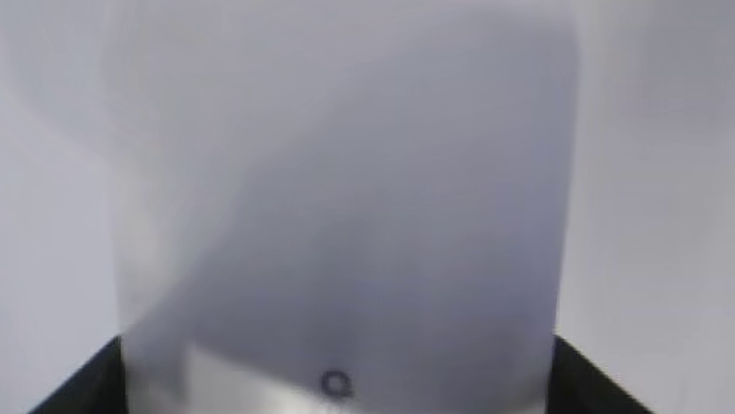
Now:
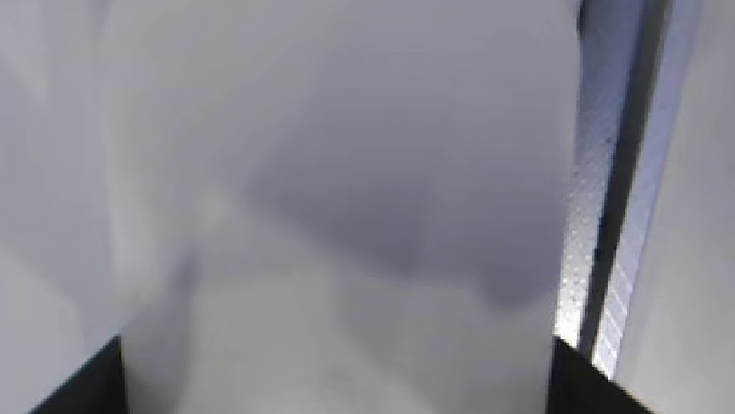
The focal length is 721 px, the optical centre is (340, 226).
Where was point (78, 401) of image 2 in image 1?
on the gripper
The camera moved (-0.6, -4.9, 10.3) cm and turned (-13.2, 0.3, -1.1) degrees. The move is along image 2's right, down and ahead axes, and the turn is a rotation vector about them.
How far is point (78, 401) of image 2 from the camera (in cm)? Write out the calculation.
Same point in image 1: it moves with the camera, so can't triangulate
Depth by eye ≈ 9.3 cm
